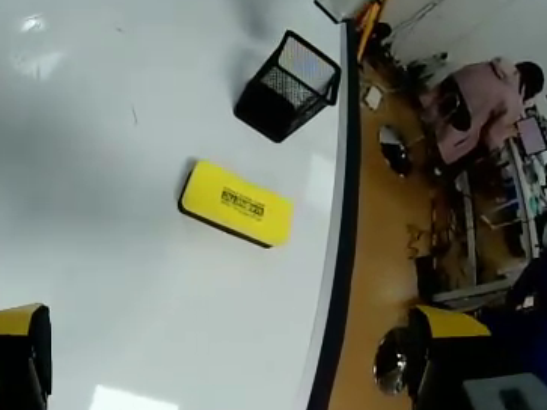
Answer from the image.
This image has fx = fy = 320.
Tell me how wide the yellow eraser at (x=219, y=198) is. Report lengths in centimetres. 5.3 cm
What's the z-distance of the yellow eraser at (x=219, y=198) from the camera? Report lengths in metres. 0.294 m
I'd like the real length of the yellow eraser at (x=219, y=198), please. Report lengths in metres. 0.111 m
